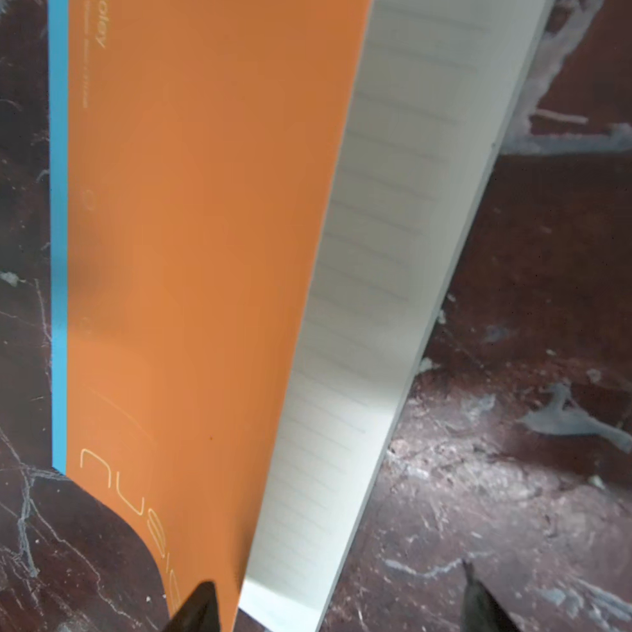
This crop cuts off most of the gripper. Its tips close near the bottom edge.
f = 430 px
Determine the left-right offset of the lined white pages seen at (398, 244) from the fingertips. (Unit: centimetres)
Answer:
1.5 cm to the right
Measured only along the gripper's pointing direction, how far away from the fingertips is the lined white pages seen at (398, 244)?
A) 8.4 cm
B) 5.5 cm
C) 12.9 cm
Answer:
B
